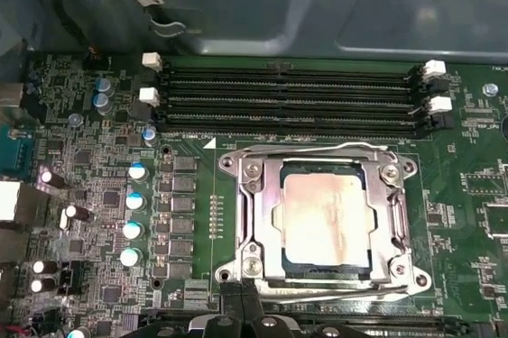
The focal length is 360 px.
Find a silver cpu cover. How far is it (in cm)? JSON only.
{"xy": [332, 219], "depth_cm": 17.0}
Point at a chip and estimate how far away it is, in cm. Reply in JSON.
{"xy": [104, 325], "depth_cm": 16.3}
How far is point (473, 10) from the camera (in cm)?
16.4
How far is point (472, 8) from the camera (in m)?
0.16
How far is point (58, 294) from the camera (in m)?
0.16
